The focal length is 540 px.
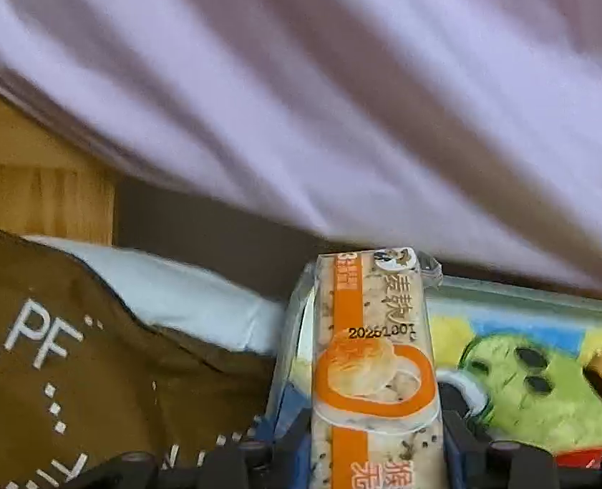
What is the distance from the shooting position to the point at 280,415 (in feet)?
0.840

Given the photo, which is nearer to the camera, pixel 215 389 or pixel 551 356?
pixel 215 389

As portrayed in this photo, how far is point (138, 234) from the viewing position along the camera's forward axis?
1.175 feet

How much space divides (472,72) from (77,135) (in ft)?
0.774

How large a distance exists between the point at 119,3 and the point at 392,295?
0.228m

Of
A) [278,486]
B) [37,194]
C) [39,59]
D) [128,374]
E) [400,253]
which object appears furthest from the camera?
[37,194]

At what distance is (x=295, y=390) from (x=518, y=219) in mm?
179

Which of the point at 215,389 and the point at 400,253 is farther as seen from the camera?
the point at 215,389

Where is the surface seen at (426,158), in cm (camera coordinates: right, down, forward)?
(7.4, -5.2, 31.1)

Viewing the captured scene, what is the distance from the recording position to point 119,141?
0.953ft

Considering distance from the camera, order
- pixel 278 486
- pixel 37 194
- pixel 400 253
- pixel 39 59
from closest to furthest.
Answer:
pixel 278 486
pixel 400 253
pixel 39 59
pixel 37 194

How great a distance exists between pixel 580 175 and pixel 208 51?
253 mm

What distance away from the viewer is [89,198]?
12.75 inches

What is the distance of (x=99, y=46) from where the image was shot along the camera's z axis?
0.274 meters

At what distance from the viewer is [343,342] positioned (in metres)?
0.156

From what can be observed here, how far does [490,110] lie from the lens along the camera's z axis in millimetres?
290

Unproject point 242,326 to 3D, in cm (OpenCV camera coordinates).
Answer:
(-3.7, 5.0, 32.5)

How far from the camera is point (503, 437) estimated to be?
0.272 meters

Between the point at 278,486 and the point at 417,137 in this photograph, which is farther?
the point at 417,137

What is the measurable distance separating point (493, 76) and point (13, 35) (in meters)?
0.297

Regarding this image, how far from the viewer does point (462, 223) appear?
0.329 m

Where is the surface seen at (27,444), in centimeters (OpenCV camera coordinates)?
(-12.0, 8.0, 19.4)

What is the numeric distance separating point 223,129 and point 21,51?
14.0cm
